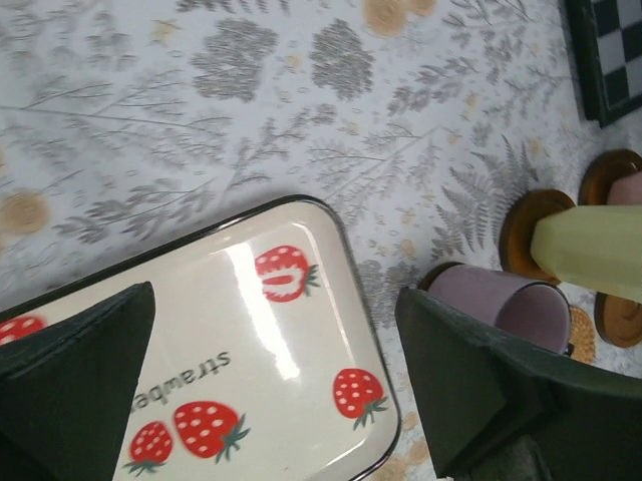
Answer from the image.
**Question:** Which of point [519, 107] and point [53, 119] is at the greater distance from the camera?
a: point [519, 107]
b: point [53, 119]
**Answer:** a: point [519, 107]

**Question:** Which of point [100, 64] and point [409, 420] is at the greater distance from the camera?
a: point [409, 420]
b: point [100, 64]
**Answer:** a: point [409, 420]

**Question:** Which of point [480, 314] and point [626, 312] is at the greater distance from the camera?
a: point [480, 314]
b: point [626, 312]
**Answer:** b: point [626, 312]

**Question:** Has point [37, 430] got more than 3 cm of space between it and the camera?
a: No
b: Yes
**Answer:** b: Yes

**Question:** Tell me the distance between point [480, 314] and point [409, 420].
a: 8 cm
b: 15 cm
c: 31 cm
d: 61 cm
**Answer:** b: 15 cm

